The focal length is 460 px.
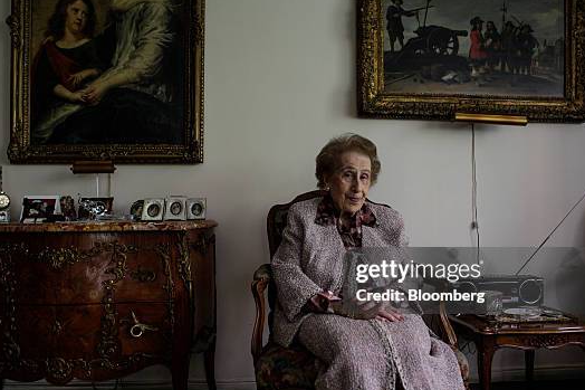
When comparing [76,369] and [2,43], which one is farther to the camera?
[2,43]

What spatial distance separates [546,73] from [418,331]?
6.23 feet

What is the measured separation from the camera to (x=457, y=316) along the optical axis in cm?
225

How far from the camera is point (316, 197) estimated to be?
87.7 inches

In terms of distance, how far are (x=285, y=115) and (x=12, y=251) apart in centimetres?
151

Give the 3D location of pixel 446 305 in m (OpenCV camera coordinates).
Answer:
(0.62, 0.45, 1.90)

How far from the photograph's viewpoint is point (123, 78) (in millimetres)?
2556

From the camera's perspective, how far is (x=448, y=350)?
1697 millimetres

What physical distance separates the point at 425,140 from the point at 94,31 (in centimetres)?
196

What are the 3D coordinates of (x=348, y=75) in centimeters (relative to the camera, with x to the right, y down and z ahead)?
(32, -68, 267)

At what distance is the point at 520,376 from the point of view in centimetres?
272

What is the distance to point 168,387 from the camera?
2566mm

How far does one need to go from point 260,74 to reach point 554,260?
6.63 feet

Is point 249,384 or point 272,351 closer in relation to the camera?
point 272,351

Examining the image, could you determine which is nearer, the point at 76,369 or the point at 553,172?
the point at 76,369

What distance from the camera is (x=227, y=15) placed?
263 cm

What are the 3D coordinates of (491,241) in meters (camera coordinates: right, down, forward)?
(1.16, 0.27, 2.72)

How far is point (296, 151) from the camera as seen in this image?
2.65 m

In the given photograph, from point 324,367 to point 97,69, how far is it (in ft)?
6.53

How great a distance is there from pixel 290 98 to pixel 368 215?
3.13 ft

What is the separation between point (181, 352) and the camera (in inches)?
78.8
